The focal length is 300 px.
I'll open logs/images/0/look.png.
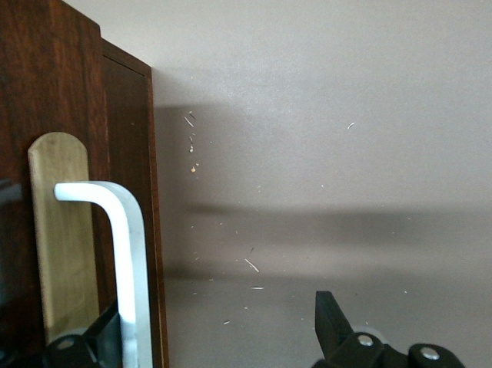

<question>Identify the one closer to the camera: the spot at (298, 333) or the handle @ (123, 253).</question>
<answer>handle @ (123, 253)</answer>
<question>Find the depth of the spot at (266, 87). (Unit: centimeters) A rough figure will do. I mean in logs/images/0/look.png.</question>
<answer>25</answer>
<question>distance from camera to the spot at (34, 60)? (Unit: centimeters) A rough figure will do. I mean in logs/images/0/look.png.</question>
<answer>12</answer>
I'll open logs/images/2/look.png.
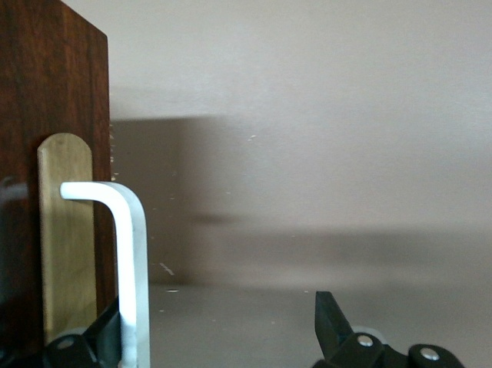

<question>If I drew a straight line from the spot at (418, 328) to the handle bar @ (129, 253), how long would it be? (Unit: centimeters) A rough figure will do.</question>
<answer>26</answer>
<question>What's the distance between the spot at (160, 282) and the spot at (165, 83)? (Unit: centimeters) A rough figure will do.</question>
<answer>19</answer>
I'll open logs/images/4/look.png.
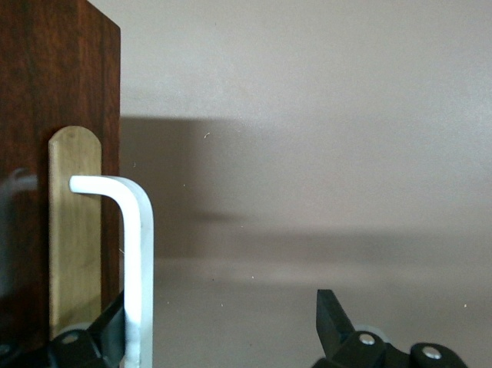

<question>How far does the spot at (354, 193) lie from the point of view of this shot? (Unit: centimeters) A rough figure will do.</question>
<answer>29</answer>
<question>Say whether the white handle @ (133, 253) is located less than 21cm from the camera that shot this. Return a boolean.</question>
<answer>True</answer>
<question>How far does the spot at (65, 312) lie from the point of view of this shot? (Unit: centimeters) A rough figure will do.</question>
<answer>13</answer>
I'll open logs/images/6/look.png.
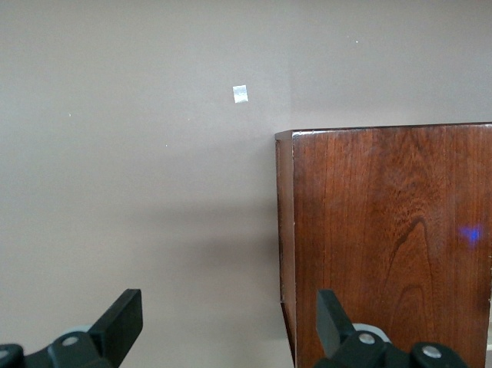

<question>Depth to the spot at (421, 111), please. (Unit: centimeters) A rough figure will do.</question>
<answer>55</answer>
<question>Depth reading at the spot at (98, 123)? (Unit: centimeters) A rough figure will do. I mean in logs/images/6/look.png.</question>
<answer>54</answer>
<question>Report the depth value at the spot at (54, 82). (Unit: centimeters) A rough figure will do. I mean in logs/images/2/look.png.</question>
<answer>13</answer>
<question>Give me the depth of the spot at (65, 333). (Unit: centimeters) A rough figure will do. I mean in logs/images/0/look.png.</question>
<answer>13</answer>
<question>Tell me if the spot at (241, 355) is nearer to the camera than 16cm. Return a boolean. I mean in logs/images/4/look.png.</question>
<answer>False</answer>
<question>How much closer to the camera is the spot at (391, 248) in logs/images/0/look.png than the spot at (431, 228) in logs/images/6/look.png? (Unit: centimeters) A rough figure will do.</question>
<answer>12</answer>
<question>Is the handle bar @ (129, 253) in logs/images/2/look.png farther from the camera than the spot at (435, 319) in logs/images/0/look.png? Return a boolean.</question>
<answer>False</answer>
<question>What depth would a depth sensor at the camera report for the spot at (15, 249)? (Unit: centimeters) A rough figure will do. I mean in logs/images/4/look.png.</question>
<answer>12</answer>
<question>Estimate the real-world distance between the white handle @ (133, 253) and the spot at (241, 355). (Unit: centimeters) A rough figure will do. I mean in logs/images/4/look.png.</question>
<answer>24</answer>
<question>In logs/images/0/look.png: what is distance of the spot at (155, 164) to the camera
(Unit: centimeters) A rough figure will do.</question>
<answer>28</answer>
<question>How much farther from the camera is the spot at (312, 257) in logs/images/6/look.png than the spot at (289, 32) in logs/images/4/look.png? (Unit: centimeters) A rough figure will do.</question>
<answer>8</answer>
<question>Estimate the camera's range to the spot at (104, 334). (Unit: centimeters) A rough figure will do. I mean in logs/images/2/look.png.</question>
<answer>11</answer>
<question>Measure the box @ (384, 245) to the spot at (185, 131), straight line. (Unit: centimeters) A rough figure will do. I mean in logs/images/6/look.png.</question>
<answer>38</answer>
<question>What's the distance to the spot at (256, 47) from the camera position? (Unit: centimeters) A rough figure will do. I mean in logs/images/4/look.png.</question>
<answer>29</answer>
